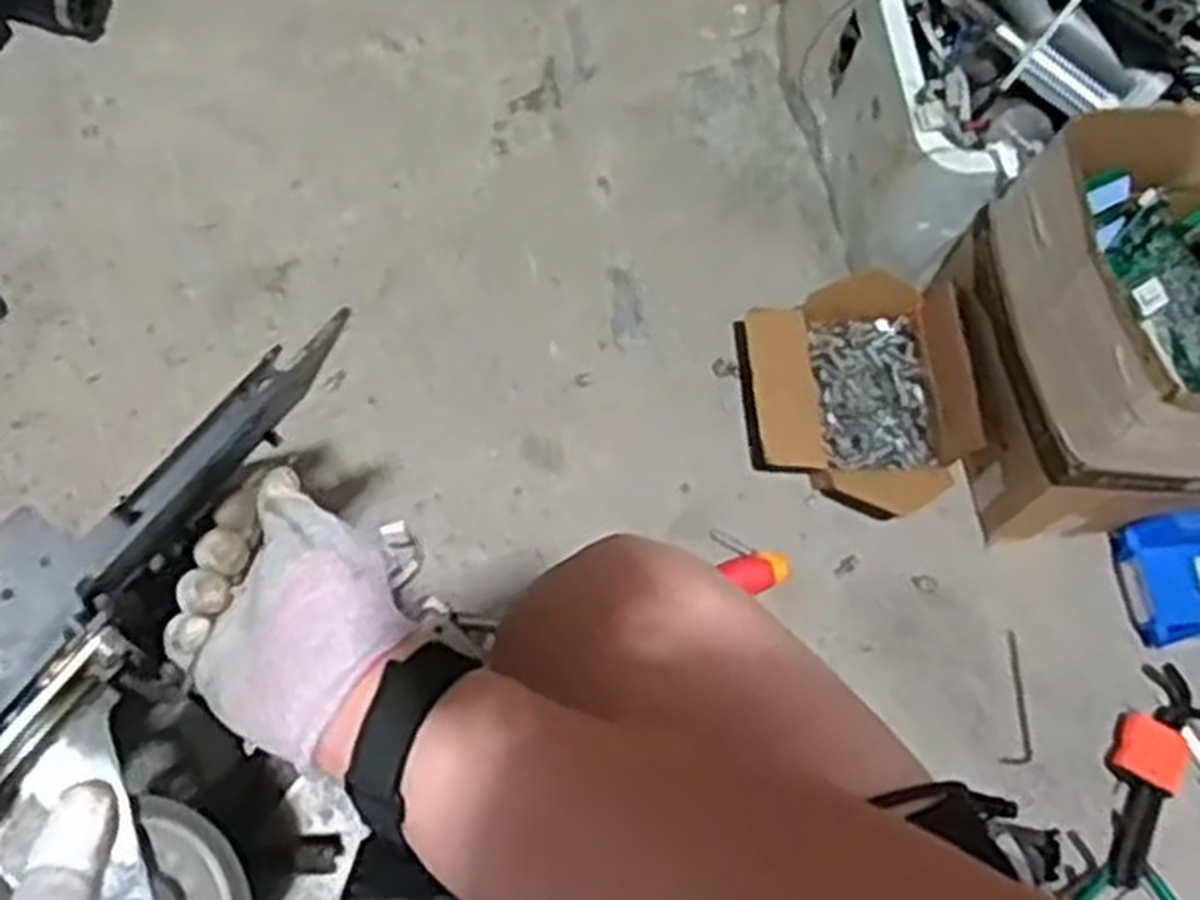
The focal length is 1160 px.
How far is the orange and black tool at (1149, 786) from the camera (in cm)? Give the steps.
Opposite edges: (1165, 721), (1115, 884)
Real size across the view ≈ 13.5 cm
Size in the image = √((1165 - 1115)² + (884 - 721)²) = 170 px
Depth = focal length · real size / size in the image = 1160 · 13.5 / 170 = 92.1 cm
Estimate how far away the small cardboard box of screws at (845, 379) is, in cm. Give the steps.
Opposite edges: (741, 394), (978, 396)
Real size across the view ≈ 20.4 cm
Size in the image = √((978 - 741)² + (396 - 394)²) = 237 px
Depth = focal length · real size / size in the image = 1160 · 20.4 / 237 = 99.8 cm
